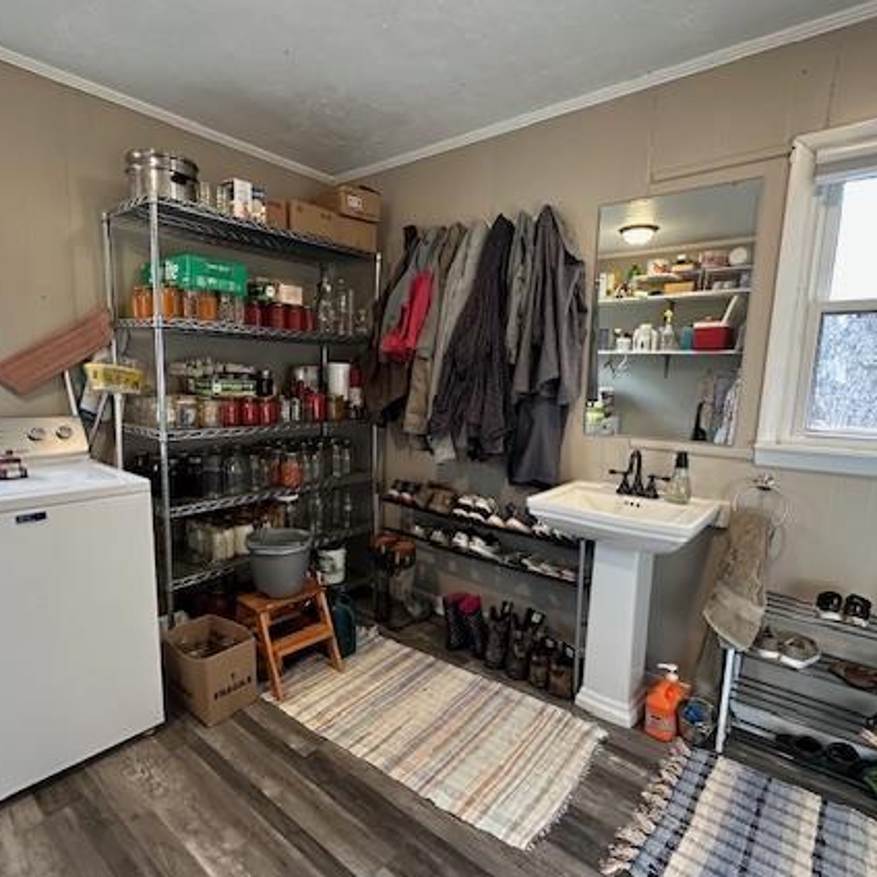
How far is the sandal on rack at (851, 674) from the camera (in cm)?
179.5
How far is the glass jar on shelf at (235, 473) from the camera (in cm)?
260.5
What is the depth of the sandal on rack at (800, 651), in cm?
183.7
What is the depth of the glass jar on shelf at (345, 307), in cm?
301.4
